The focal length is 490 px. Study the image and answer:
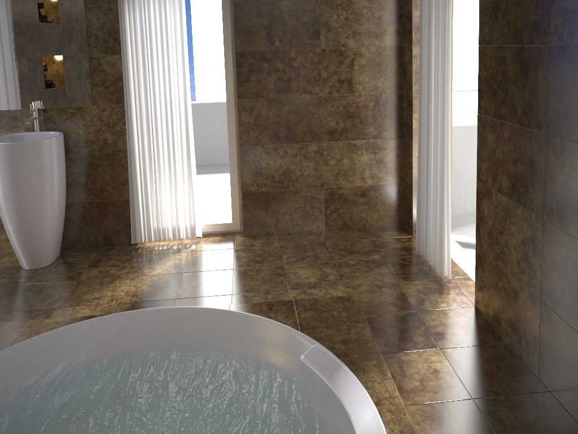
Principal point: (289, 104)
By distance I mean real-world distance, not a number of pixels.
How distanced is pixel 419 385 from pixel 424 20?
205 centimetres

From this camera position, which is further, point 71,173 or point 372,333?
point 71,173

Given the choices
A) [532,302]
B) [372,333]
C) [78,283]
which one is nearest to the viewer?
[532,302]

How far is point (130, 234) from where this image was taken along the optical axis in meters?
3.68

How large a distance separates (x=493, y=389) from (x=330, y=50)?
2334 mm

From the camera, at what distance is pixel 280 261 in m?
3.33

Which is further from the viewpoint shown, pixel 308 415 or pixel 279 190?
pixel 279 190

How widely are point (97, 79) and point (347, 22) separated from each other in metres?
1.88

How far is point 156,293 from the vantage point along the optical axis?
2.95m

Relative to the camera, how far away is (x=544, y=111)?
6.50 feet

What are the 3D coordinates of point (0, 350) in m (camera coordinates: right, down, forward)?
(-1.32, 1.12, 2.22)

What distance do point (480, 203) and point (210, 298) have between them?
5.31ft

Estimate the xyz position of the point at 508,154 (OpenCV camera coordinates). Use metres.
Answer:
(1.02, 0.23, 2.27)

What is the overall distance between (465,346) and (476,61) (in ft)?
6.06

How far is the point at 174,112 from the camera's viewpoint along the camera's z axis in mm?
3598

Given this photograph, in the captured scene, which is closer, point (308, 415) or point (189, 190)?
point (308, 415)

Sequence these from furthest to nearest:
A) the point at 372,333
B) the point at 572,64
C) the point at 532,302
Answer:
the point at 372,333
the point at 532,302
the point at 572,64

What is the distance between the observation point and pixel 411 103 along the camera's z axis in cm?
358

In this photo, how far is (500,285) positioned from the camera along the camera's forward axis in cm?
239

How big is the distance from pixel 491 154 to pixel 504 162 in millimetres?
130

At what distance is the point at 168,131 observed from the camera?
141 inches

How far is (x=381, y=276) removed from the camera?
10.1 ft

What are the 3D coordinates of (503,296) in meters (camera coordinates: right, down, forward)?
(1.04, 0.93, 2.37)
